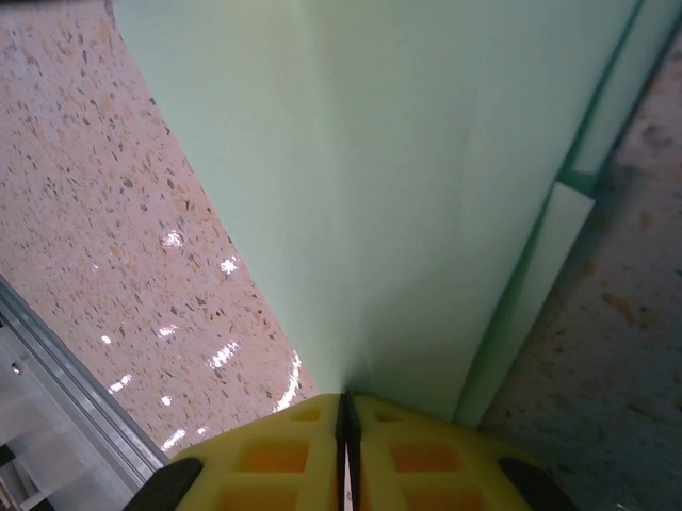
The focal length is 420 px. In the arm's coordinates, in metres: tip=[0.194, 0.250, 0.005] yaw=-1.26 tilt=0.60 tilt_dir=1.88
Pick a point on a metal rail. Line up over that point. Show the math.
Metal rail: pixel (83, 385)
Where the gripper would land: (350, 412)
Offset right in the image ≈ -0.181 m
Offset up in the image ≈ -0.090 m (measured parallel to the ground, though from here the point appears above the landing spot)
Image right, in the arm's axes = (cos(yaw), sin(yaw)) = (cos(-1.26), sin(-1.26)) = (0.306, -0.952)
Image up, in the arm's axes = (-sin(yaw), cos(yaw)) = (0.952, 0.306)
Move = offset right × image right + offset up × image up = -0.181 × (0.306, -0.952) + (-0.090) × (0.952, 0.306) = (-0.141, 0.145) m
New position = tip + move = (0.194, 0.250) + (-0.141, 0.145) = (0.053, 0.395) m
Length of the move = √((-0.141)² + 0.145²) = 0.202 m
Already lined up (within 0.02 m)? 0.202 ≥ 0.02, so no
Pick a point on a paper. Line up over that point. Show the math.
Paper: pixel (405, 192)
Where the gripper would land: (350, 412)
Offset right in the image ≈ 0.012 m
Offset up in the image ≈ 0.053 m
Image right, in the arm's axes = (cos(yaw), sin(yaw)) = (cos(-1.26), sin(-1.26)) = (0.306, -0.952)
Image up, in the arm's axes = (-sin(yaw), cos(yaw)) = (0.952, 0.306)
Move = offset right × image right + offset up × image up = 0.012 × (0.306, -0.952) + 0.053 × (0.952, 0.306) = (0.054, 0.005) m
New position = tip + move = (0.194, 0.250) + (0.054, 0.005) = (0.248, 0.255) m
Length of the move = √(0.054² + 0.005²) = 0.054 m
Already lined up (within 0.02 m)? 0.054 ≥ 0.02, so no
